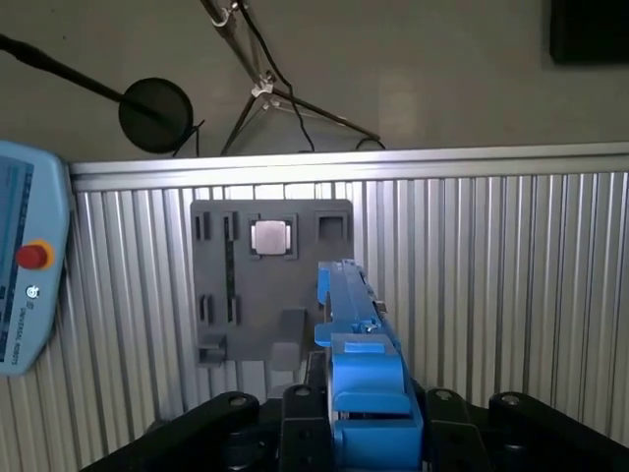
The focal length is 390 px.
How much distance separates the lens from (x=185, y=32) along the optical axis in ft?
4.010

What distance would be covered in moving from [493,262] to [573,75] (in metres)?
1.107

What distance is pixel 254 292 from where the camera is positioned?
1.665 feet

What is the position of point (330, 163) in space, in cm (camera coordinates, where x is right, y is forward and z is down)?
(2.2, 50.4, -10.1)

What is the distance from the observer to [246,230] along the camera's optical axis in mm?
496

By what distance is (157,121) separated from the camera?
46.56 inches

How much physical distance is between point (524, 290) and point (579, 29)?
112.9 centimetres

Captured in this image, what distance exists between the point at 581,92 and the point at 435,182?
111.0 centimetres

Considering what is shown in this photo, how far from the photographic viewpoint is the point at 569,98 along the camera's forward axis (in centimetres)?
126.0

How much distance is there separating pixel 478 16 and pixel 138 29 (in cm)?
108.9

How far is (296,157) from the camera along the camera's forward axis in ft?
1.654

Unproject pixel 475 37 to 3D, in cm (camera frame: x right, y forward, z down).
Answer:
(52.2, 124.8, -66.0)

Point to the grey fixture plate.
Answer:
(226,295)

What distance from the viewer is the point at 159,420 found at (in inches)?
20.96

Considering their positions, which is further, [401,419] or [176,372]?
[176,372]

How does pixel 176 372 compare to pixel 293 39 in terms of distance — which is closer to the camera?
pixel 176 372

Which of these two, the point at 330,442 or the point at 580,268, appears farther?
the point at 580,268

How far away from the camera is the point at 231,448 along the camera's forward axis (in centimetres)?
10.7

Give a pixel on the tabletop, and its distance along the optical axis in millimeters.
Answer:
[491,276], 523 millimeters
